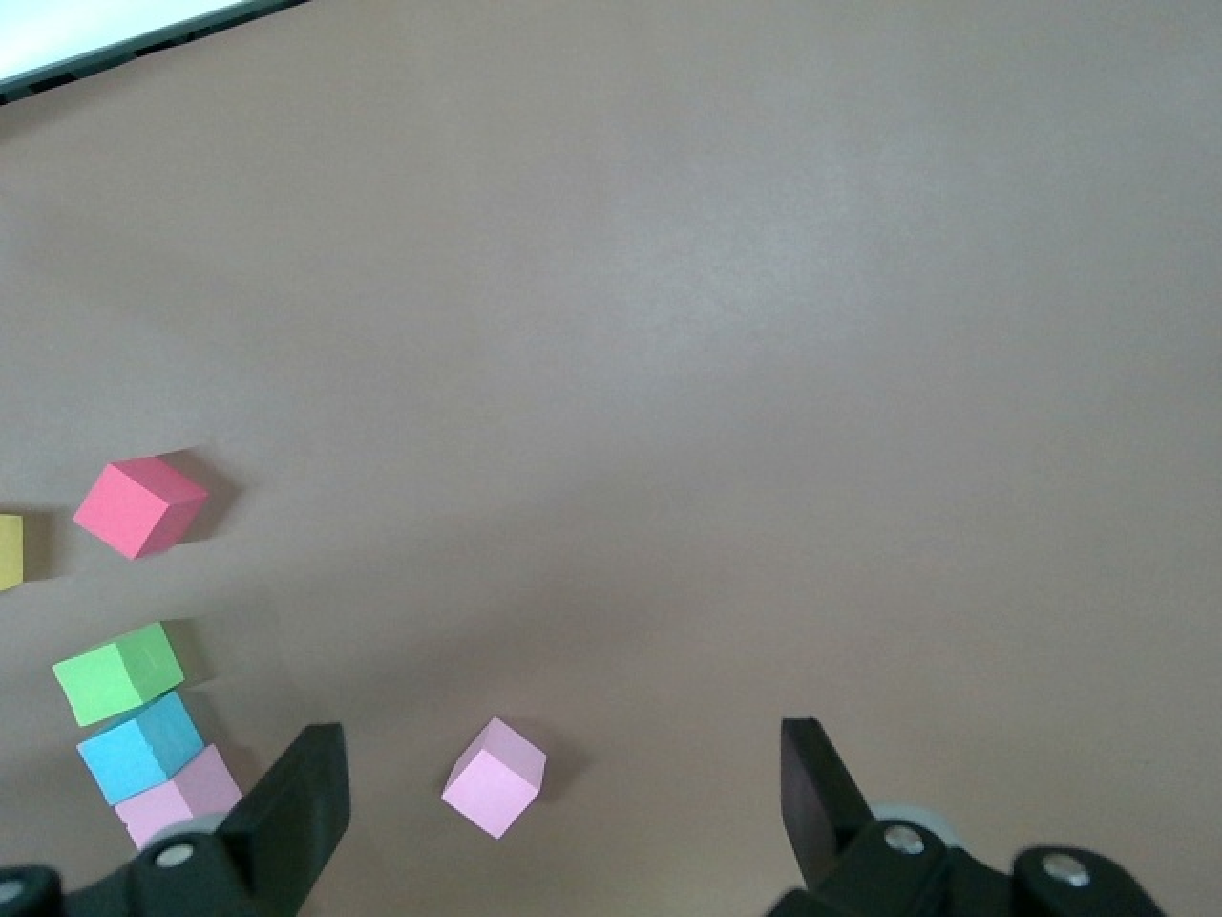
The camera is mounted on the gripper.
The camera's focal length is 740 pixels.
### Which direction, left or right in the image, do you nudge the pink block at (x=201, y=788) to move it nearer the yellow block at (x=10, y=524)? Answer in JSON.
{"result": "left"}

### Scanning the image column by column from right to left, which do you reach first, the pink block at (x=201, y=788) or the yellow block at (x=10, y=524)? Answer in JSON.
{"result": "the pink block"}

### If the green block at (x=128, y=669) were nudged toward the picture's centre line, which way would it travel, left or right? Answer in JSON.
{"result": "right"}

